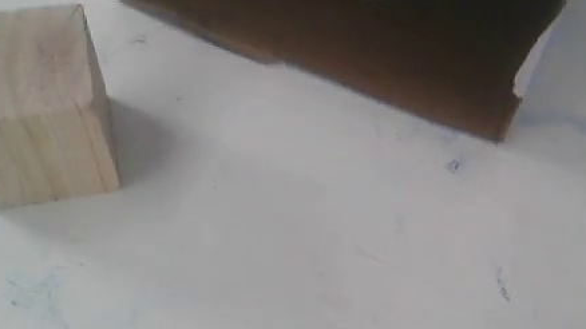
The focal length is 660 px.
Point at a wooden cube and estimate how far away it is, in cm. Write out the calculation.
Pixel: (27, 104)
Opposite edges: (8, 10), (37, 202)
Apparent size = sqrt((37 - 8)^2 + (202 - 10)^2) = 194 px
Actual size: about 8.4 cm
Distance = focal length * actual size / apparent size = 660 * 8.4 / 194 = 28.6 cm
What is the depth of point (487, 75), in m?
0.349
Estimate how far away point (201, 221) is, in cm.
31.3
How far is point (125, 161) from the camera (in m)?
0.327
